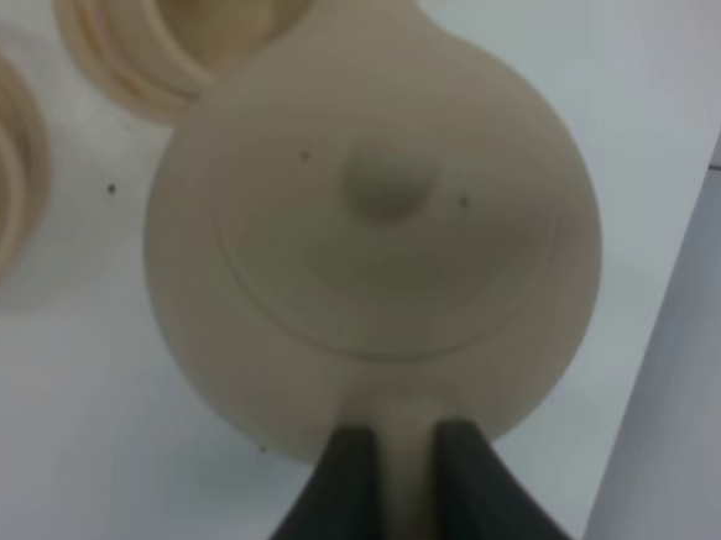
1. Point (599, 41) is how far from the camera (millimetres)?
Roughly 337 millimetres
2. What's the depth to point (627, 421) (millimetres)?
Roughly 462 millimetres
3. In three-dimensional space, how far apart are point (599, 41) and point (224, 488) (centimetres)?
Roughly 24.7 centimetres
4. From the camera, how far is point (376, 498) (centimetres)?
Roughly 10.2 centimetres
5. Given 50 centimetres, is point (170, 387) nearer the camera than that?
Yes
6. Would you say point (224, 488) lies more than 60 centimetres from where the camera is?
No
